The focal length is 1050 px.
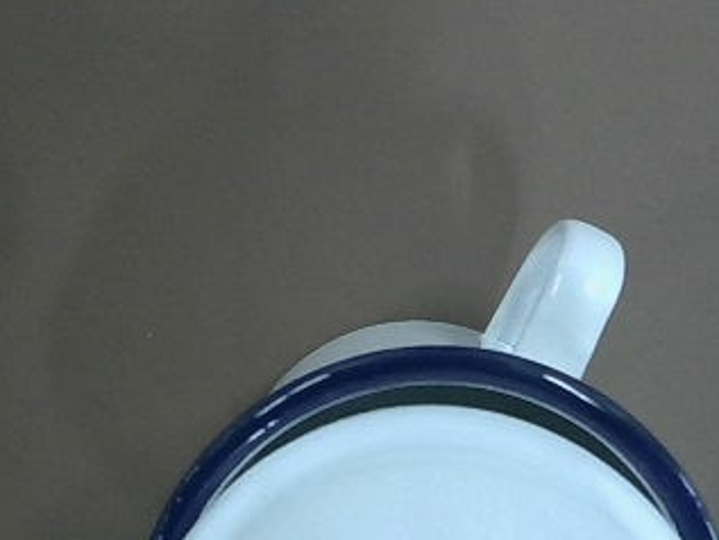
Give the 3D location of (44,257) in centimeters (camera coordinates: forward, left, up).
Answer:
(29.0, 8.6, 0.3)

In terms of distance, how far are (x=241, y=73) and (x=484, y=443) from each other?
0.150 metres

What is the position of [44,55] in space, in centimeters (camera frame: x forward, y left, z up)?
(28.6, 8.6, 5.8)

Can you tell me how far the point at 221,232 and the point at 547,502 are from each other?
0.146 m

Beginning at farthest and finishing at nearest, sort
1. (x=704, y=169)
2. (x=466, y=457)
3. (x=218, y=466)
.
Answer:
1. (x=704, y=169)
2. (x=218, y=466)
3. (x=466, y=457)

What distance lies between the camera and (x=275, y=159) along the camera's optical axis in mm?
287

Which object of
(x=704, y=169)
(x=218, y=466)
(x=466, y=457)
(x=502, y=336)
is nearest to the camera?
(x=466, y=457)

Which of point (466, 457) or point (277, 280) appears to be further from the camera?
point (277, 280)

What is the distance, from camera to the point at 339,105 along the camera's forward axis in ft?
0.938

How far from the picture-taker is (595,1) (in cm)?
28.2

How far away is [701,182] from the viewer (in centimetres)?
28.5

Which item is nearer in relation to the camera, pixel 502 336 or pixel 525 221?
pixel 502 336

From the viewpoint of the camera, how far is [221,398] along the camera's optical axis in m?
0.292

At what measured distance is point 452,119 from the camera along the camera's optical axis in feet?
0.937

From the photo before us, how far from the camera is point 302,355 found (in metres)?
0.291

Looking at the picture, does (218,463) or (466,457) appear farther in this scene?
(218,463)

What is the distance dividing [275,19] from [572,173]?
91 millimetres

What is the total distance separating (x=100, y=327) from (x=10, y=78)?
72 millimetres

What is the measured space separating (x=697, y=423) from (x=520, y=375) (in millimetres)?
119

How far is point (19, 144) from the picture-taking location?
11.33 inches

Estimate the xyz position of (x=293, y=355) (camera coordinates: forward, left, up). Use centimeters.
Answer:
(29.1, 1.8, -2.3)

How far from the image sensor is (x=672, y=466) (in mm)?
193

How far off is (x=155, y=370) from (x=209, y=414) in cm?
1.9
